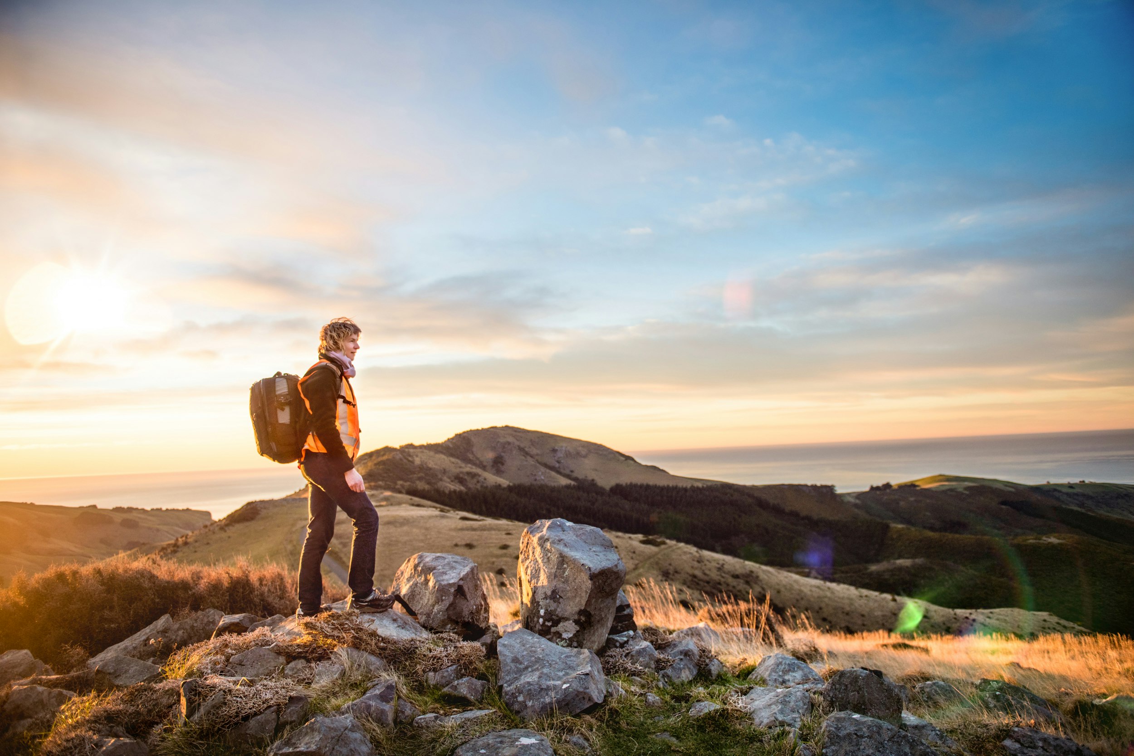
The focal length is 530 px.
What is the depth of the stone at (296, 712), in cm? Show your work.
Edges: (302, 695), (285, 726)
Real span ~ 30.6 cm
Span in pixels = sqrt((302 - 285)**2 + (726 - 695)**2) = 35 px
Depth = focal length * real span / span in pixels = 530 * 30.6 / 35 = 463.4 cm
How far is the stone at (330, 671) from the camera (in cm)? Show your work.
Edges: (314, 672), (344, 672)
Real span ~ 30.2 cm
Span in pixels = 344 - 314 = 30 px
Depth = focal length * real span / span in pixels = 530 * 30.2 / 30 = 533.5 cm
